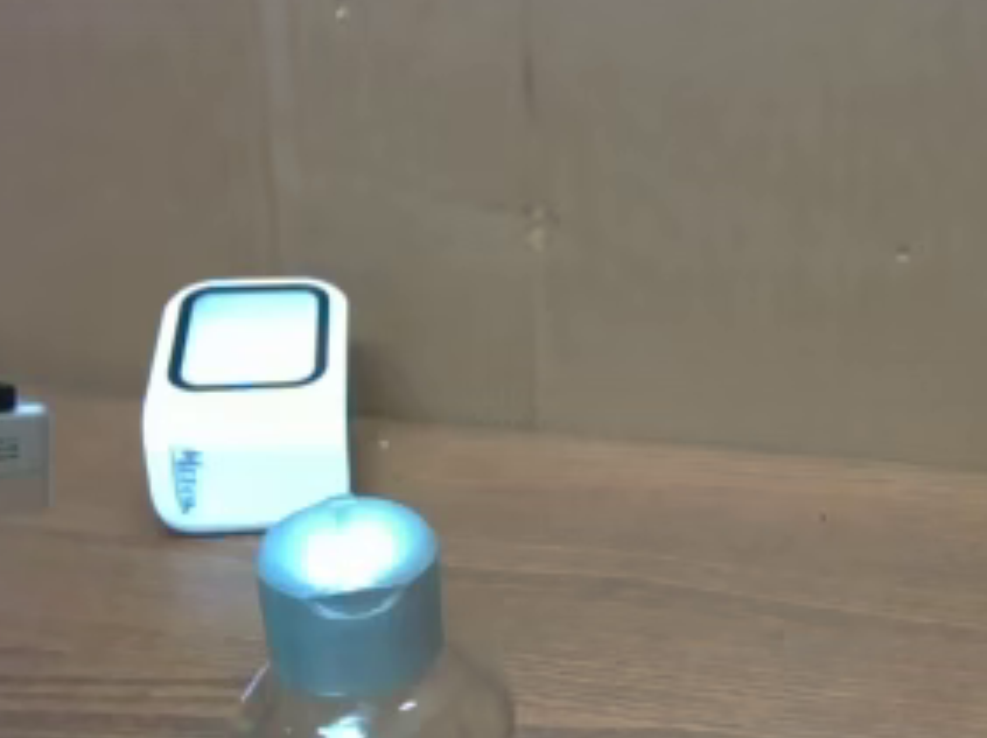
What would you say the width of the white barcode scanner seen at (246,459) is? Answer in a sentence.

Width-wise, the white barcode scanner seen at (246,459) comes in at 8.8 cm.

